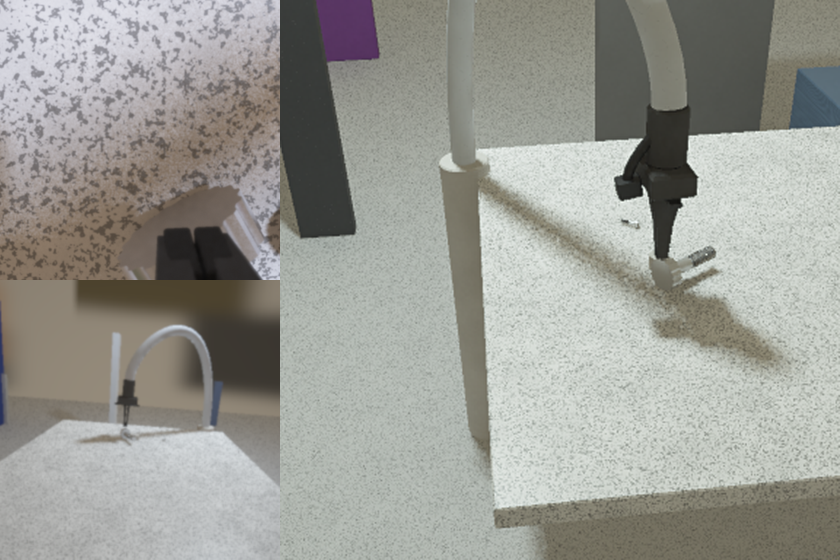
Say the depth of point (251, 186). I need it in mm.
Answer: roughly 155 mm
How far does point (1, 11) lie from the point of view of this shot? I need it in mm.
Answer: roughly 150 mm
Guess how far point (170, 119) is from the lens. I need it in mm.
Answer: roughly 153 mm
How far into the scene is point (131, 95), counting from the camera? I need it in mm.
Answer: roughly 152 mm
nearer the camera? point (229, 75) or point (246, 230)
Answer: point (246, 230)
